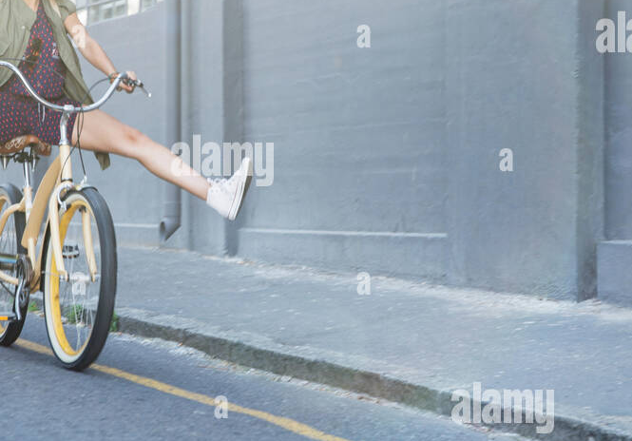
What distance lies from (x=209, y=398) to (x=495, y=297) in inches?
130

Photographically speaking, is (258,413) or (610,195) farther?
(610,195)

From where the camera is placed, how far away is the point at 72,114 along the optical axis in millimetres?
5914

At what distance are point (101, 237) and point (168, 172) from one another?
1171 millimetres

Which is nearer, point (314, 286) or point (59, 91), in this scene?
point (59, 91)

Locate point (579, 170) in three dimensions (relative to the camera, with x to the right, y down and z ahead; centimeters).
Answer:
(175, -33, 803)

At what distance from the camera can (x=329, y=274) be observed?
992 cm

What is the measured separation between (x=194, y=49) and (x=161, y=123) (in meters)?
0.99

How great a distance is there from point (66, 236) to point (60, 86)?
35.9 inches

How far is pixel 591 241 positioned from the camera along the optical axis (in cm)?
808

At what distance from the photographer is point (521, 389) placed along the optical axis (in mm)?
5548

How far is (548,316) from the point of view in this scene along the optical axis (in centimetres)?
761

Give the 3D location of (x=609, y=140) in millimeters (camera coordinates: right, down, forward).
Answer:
(1970, -542, 8114)

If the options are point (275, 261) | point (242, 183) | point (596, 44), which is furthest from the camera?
point (275, 261)

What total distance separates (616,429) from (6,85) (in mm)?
3587

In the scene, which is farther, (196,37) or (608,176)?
(196,37)

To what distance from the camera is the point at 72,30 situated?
6574mm

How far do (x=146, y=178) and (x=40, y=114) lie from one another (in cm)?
627

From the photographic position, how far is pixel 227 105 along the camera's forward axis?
36.5 feet

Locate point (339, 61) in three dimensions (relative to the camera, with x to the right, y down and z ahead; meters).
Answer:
(0.20, -1.37, 10.14)

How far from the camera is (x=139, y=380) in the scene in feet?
19.7

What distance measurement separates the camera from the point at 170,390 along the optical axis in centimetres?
581

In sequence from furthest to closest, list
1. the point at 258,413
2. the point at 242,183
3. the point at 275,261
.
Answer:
the point at 275,261, the point at 242,183, the point at 258,413
